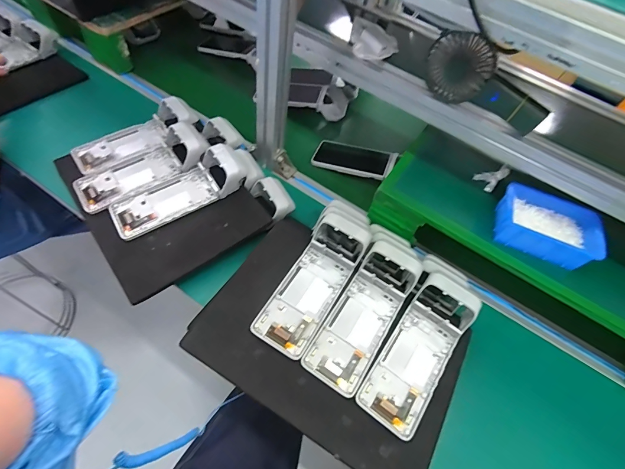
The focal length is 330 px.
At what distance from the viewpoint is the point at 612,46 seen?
32.1 cm

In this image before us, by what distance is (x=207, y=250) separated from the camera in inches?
20.98

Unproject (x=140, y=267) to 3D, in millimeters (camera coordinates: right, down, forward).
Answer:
(-260, 50, 507)

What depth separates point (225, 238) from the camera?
0.544 meters

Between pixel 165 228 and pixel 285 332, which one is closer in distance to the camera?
pixel 285 332

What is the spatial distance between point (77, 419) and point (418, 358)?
0.392m

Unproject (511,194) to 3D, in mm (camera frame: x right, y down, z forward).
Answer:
(315, -64, 530)

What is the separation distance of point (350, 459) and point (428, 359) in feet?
0.543

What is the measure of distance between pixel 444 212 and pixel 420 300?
0.155 metres

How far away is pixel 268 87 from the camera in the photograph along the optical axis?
53.6 centimetres

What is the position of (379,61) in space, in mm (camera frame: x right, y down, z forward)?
(116, -300, 579)

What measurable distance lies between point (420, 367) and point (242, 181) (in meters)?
0.408

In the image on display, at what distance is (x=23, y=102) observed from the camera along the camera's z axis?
65.9 centimetres

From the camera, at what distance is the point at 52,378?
9.61 inches

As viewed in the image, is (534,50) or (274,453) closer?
(534,50)

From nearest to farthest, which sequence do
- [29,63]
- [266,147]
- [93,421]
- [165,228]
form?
[93,421] < [165,228] < [266,147] < [29,63]

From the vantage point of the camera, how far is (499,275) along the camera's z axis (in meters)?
0.638

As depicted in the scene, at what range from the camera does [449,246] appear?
65.1cm

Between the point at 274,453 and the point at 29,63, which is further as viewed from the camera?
the point at 29,63

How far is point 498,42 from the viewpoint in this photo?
360 mm

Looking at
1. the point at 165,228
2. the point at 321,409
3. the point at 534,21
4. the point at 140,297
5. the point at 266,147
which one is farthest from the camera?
the point at 266,147

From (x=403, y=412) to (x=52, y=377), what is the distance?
0.378m

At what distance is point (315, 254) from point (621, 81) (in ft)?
1.335
